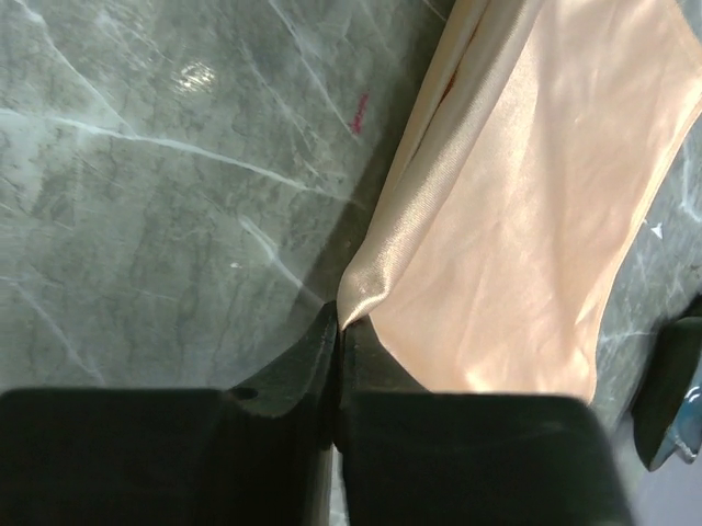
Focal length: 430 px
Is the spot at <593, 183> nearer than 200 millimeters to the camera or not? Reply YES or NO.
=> NO
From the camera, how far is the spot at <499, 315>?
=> Depth: 231 millimeters.
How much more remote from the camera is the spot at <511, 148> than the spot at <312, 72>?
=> About 62 millimeters further away.
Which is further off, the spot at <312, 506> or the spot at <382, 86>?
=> That would be the spot at <382, 86>.
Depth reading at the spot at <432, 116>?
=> 152 millimeters from the camera.
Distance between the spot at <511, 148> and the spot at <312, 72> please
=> It comes to 106 millimeters.
